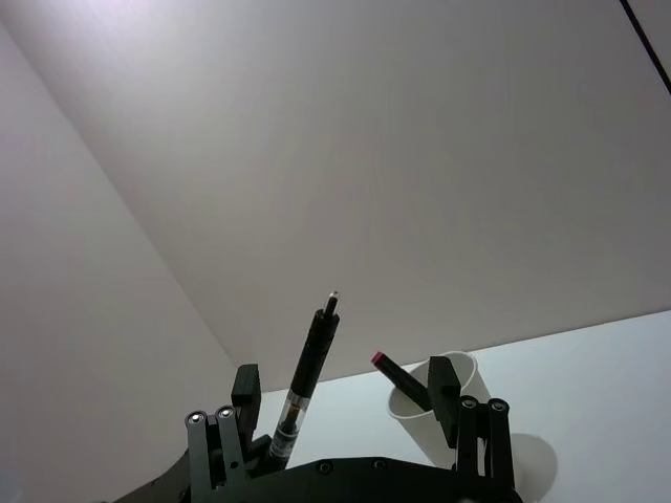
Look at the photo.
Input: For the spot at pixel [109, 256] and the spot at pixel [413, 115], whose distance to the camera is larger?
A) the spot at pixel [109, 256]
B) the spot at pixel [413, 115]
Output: A) the spot at pixel [109, 256]
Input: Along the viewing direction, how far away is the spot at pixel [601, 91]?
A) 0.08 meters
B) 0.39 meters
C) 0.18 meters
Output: B) 0.39 meters
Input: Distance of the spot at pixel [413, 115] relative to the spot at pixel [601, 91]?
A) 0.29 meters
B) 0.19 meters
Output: B) 0.19 meters
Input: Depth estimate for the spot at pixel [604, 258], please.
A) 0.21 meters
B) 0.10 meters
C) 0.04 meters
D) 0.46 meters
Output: D) 0.46 meters
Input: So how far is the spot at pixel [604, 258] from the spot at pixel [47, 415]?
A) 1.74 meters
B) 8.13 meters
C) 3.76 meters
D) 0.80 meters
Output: D) 0.80 meters
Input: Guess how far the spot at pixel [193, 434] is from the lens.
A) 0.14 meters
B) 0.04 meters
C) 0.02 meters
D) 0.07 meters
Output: A) 0.14 meters
